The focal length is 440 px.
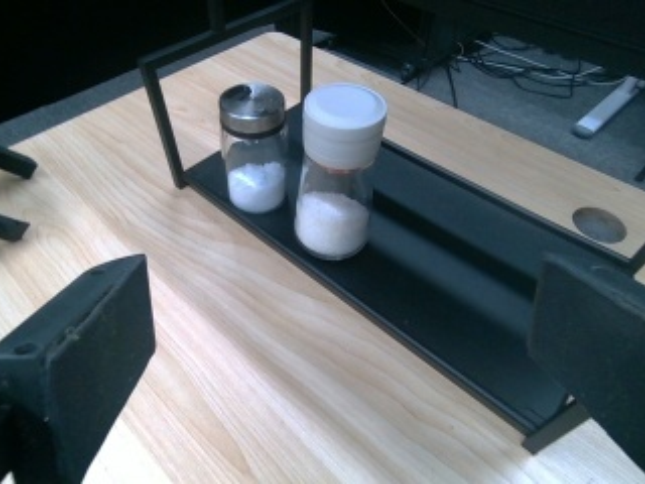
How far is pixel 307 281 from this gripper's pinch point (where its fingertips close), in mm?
262

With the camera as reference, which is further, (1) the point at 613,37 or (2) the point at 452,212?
(2) the point at 452,212

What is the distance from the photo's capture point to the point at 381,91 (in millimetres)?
581

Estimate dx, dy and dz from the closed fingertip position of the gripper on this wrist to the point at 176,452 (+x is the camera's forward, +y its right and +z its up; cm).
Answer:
(16.5, -9.7, -13.0)

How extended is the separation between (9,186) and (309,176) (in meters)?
0.33

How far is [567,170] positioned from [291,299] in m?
0.34

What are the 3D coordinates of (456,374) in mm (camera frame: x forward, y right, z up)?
(310, 93, -92)

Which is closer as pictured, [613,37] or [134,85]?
[613,37]

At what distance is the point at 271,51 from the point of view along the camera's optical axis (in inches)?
25.30

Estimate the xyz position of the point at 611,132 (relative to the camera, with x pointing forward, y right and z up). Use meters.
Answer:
(1.637, 1.042, 0.397)

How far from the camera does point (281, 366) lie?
0.32 m

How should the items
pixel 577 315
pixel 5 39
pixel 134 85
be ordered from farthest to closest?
pixel 134 85
pixel 5 39
pixel 577 315

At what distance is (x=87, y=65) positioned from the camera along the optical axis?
151.1 cm

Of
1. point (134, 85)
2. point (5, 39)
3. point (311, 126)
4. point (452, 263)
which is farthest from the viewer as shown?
point (134, 85)

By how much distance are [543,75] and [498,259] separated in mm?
1843

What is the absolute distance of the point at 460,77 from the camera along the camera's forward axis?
73.67 inches

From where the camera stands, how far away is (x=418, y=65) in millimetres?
1835

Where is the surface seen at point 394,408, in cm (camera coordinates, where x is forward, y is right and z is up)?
(30.5, 4.9, -11.5)

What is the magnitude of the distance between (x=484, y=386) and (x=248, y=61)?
1.721 feet

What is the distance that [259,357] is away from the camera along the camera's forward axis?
0.32 meters

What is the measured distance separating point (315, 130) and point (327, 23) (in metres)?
1.99

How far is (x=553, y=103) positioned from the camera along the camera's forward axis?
69.31 inches

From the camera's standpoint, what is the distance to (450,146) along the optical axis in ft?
1.67

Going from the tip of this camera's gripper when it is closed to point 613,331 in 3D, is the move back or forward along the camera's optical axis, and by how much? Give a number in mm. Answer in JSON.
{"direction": "back", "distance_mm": 37}

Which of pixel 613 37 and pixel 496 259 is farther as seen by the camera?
pixel 496 259

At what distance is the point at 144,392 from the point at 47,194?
0.25m

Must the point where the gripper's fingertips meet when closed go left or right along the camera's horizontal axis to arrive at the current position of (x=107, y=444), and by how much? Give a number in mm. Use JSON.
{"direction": "left", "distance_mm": 143}
